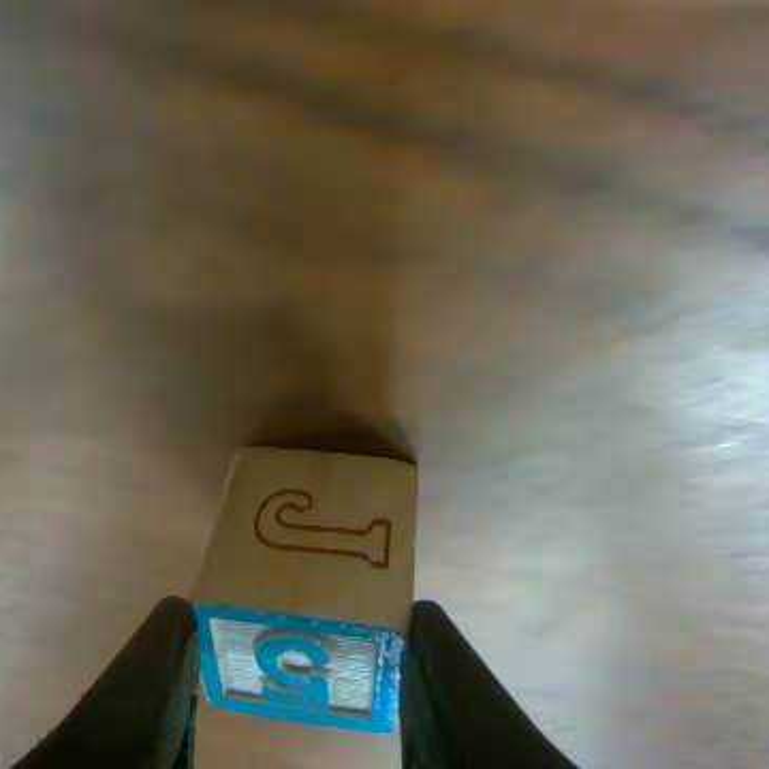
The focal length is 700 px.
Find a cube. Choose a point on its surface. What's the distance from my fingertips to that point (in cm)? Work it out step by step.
Where the fingertips would meet: pixel (295, 637), depth ≈ 9.5 cm
Cube: pixel (300, 597), depth ≈ 9.1 cm
Forward = object depth − fingertip depth = 9.1 − 9.5 = -0.4 cm
Right of the fingertips ≈ 0.1 cm
Down from the fingertips ≈ -0.7 cm
Total distance = √(forward² + right² + down²) = √((-0.4)² + 0.1² + (-0.7)²) = 0.8 cm
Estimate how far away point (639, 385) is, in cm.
9.5
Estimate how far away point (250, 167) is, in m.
0.083
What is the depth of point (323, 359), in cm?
10.0
